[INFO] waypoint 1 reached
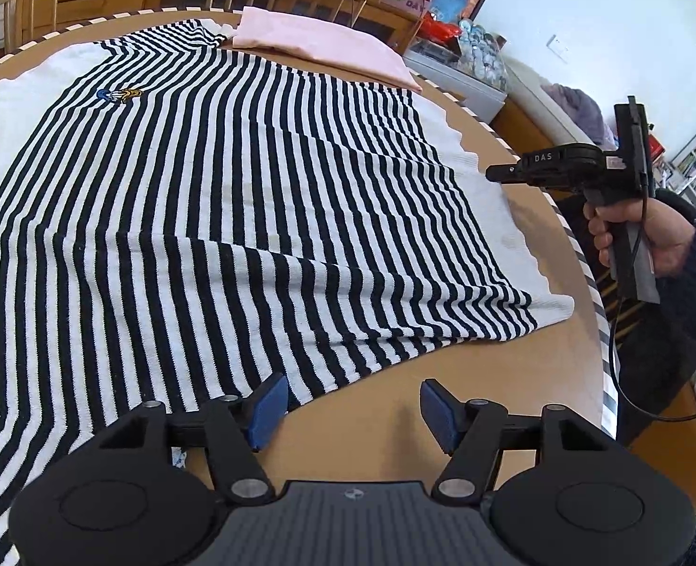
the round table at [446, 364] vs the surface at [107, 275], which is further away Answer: The round table at [446, 364]
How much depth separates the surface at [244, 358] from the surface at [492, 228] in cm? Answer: 16.4 cm
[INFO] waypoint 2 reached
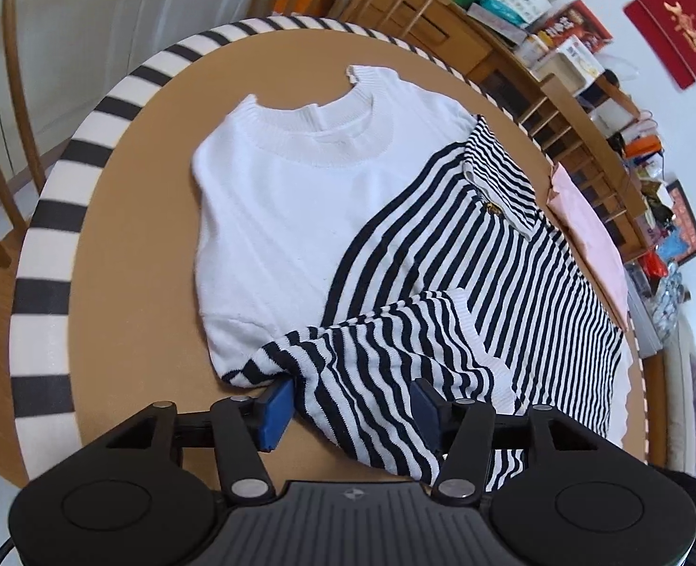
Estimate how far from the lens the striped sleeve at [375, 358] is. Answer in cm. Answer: 18.4 cm
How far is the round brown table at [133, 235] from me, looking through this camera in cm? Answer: 15.4 cm
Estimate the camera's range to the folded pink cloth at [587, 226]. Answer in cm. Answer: 54.2 cm
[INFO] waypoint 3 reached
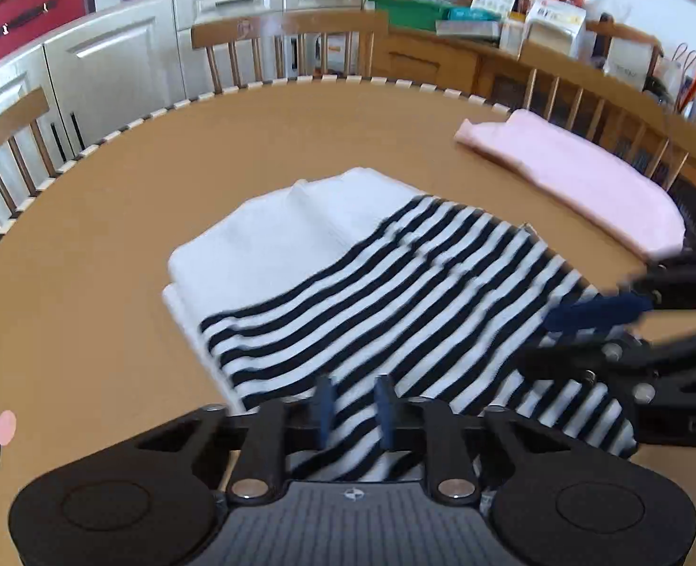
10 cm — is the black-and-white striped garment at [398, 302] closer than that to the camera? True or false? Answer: False
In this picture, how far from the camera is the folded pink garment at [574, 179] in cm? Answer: 33.4 cm
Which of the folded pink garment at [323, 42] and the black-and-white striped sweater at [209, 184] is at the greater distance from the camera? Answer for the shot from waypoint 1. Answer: The folded pink garment
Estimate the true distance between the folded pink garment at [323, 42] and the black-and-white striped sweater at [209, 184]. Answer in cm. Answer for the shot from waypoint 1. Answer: 40.2 cm
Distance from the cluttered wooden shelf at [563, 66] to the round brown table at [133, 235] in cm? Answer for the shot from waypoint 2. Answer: 104.7 cm
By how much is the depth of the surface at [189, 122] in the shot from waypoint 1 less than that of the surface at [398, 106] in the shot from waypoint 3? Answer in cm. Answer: 20.9 cm
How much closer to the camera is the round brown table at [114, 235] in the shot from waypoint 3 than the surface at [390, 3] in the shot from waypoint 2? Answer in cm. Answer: 51.2 cm
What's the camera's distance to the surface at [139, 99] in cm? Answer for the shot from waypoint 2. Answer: 18.4 cm
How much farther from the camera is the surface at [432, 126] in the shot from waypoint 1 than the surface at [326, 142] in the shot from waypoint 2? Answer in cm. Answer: 17.9 cm
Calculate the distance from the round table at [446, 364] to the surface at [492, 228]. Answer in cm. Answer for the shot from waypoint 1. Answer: 17.5 cm
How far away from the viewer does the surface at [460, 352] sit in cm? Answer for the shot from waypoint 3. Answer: 17.7 cm
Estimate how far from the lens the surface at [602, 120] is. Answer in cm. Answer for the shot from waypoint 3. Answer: 60.4 cm
